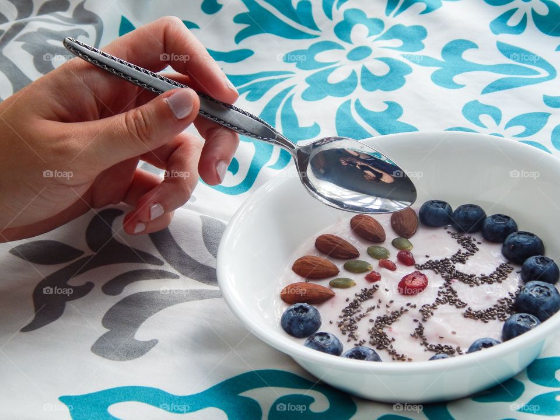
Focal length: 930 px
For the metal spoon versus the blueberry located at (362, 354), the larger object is the metal spoon.
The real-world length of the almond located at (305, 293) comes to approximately 2 centimeters.
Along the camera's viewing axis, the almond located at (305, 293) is 39 centimeters out.
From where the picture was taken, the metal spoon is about 43 centimeters away.
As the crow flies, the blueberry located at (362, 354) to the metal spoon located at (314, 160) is 10 centimeters.
